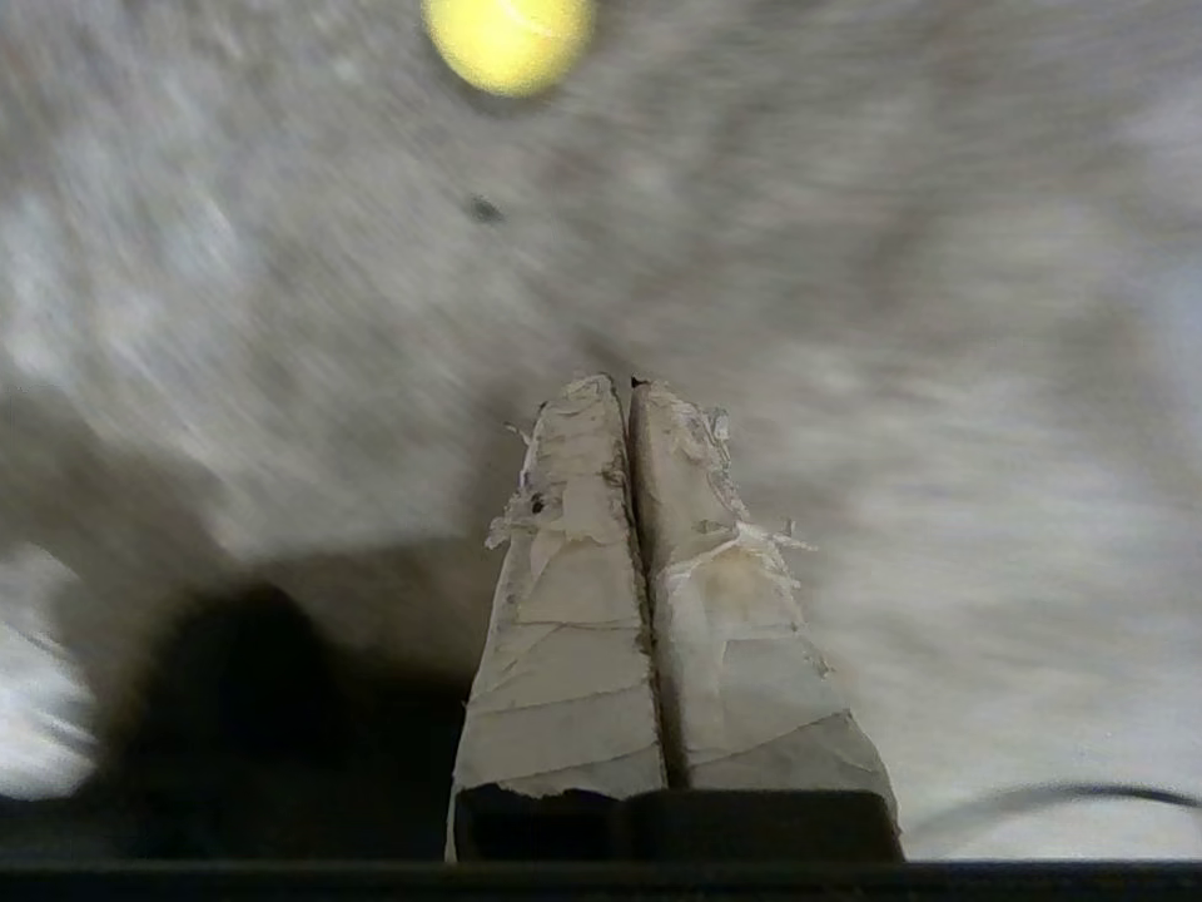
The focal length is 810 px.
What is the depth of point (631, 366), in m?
0.442
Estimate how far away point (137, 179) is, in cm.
41.8
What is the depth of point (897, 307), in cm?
41.0
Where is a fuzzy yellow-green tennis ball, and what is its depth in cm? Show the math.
Pixel: (508, 41)
Endpoints: (437, 48), (584, 48)
Size in the image = 584 - 437 = 147 px
Physical size: about 6.1 cm
Distance = focal length * physical size / size in the image = 810 * 6.1 / 147 = 33.6 cm
